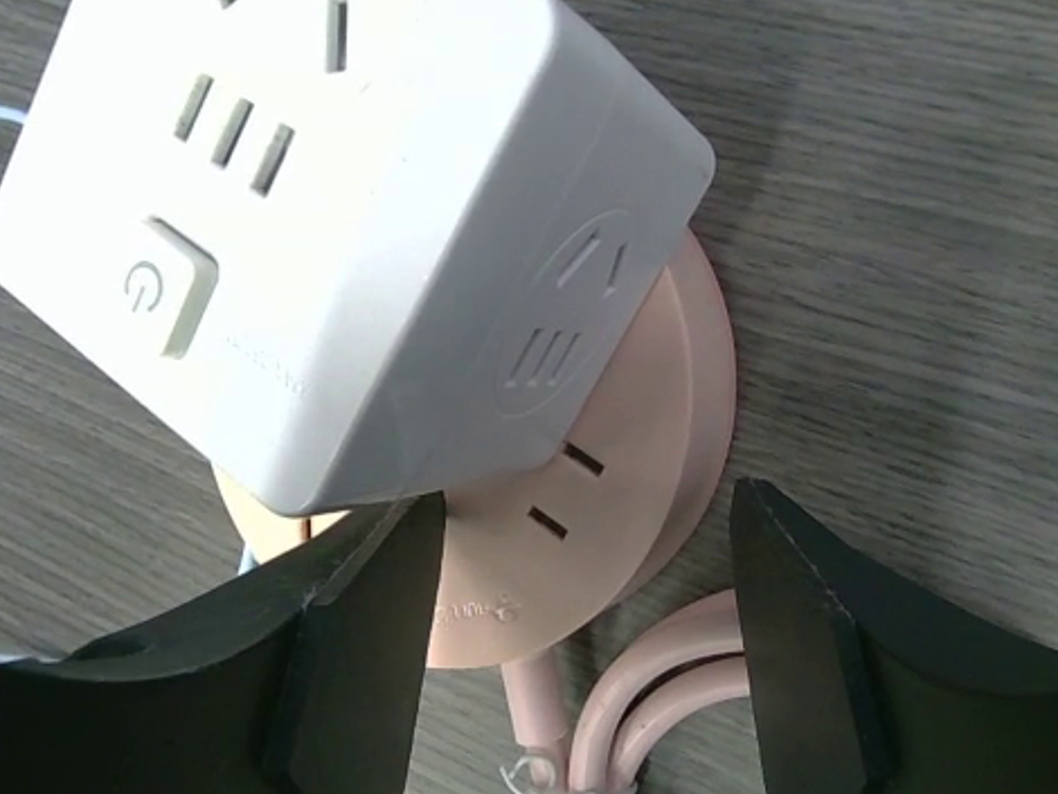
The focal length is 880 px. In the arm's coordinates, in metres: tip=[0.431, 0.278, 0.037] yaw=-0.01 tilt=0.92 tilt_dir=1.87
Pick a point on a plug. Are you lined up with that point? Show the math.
Plug: pixel (365, 237)
Spot straight below the gripper: (585, 501)
Error right in the image ≈ 0.006 m, after correcting for the viewing angle (in raw pixels, the point is left of the landing spot)
Error up in the image ≈ 0.034 m
Image right, in the arm's axes = (cos(yaw), sin(yaw)) = (cos(-0.01), sin(-0.01)) = (1.000, -0.010)
Image up, in the arm's axes = (-sin(yaw), cos(yaw)) = (0.010, 1.000)
Move = error right × image right + error up × image up = 0.006 × (1.000, -0.010) + 0.034 × (0.010, 1.000) = (0.006, 0.034) m
Target = tip + move = (0.431, 0.278) + (0.006, 0.034) = (0.437, 0.312) m
Length of the move = √(0.006² + 0.034²) = 0.035 m
Lined up (within 0.02 m)? 0.035 ≥ 0.02, so no
